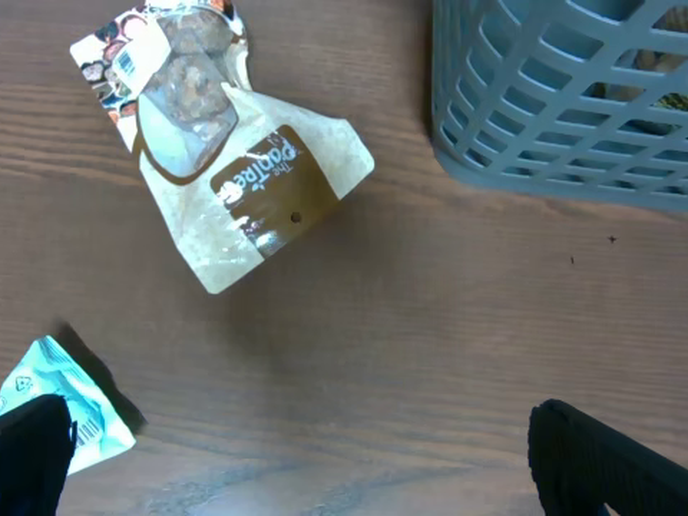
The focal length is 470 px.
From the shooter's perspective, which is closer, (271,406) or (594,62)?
(594,62)

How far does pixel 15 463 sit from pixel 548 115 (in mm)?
259

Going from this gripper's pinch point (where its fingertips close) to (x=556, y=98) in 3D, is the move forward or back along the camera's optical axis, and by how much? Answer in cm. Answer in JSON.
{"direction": "forward", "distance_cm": 13.7}

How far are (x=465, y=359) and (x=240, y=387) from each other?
152 mm

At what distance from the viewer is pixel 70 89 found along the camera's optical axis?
34.6 cm

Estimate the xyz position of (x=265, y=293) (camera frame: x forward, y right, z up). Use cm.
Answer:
(31.8, -5.4, -2.4)

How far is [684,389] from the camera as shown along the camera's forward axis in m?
0.338

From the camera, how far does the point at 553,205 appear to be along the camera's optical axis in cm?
36.9

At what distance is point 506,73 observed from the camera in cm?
23.2

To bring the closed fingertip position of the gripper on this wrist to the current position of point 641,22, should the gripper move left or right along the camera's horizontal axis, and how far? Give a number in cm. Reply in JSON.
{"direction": "right", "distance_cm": 11.9}

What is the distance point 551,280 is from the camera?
35.0 cm

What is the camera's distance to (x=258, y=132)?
30.6cm

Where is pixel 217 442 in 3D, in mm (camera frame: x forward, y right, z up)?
(285, -80, -116)

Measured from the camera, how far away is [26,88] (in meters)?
0.341

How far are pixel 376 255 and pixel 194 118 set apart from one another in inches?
6.61

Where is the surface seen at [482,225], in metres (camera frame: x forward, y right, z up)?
(0.356, 0.102, 0.024)

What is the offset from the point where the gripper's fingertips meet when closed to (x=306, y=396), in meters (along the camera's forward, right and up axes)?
(0.207, -0.016, -0.056)

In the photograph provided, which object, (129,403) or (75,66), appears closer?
(129,403)

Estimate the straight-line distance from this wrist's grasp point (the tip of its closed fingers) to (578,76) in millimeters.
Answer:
200

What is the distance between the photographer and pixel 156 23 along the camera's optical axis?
33.2 cm

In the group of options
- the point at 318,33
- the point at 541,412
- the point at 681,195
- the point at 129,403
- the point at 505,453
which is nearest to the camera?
the point at 541,412

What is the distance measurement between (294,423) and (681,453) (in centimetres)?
25.6

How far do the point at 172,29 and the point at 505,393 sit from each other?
1.139 feet

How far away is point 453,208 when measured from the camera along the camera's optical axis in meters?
0.358

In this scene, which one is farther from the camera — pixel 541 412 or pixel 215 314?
pixel 215 314

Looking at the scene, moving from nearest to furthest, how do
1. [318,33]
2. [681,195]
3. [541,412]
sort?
1. [541,412]
2. [681,195]
3. [318,33]

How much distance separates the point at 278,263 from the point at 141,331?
0.339ft
